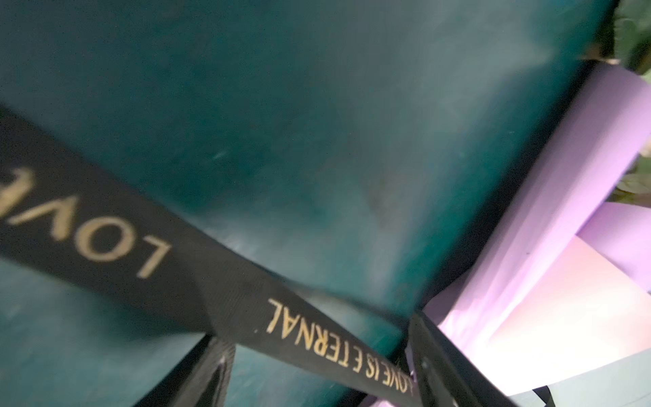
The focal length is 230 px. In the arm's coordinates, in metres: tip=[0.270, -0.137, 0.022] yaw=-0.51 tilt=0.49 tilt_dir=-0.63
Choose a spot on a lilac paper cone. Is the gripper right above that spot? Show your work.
Lilac paper cone: pixel (523, 240)
Going straight down, the gripper lands at: (317, 326)
Offset right in the image ≈ 0.133 m
Offset up in the image ≈ 0.002 m
Image right, in the arm's axes = (cos(yaw), sin(yaw)) = (cos(-0.51), sin(-0.51)) = (0.873, -0.488)
Image up, in the arm's axes = (-sin(yaw), cos(yaw)) = (0.488, 0.873)
Move = offset right × image right + offset up × image up = 0.133 × (0.873, -0.488) + 0.002 × (0.488, 0.873) = (0.117, -0.063) m
Goal = tip + move = (0.270, -0.137) + (0.117, -0.063) = (0.387, -0.200) m
Length of the move = √(0.117² + (-0.063)²) = 0.133 m
Lined up (within 0.02 m)? 0.133 ≥ 0.02, so no
